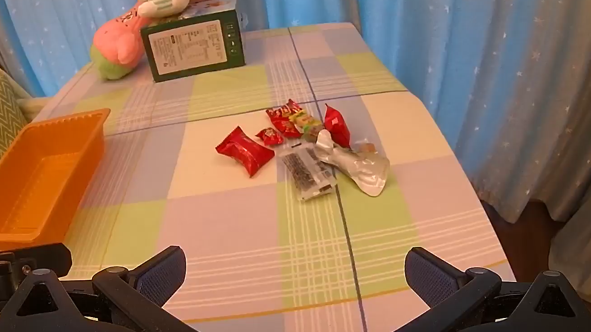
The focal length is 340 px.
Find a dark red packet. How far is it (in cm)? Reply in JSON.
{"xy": [237, 144], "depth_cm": 43.8}
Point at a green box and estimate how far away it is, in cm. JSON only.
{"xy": [197, 41], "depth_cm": 63.0}
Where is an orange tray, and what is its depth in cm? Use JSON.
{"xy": [26, 203], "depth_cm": 42.9}
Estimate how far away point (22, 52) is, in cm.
111.1
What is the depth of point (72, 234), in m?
0.382
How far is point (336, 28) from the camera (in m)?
0.819
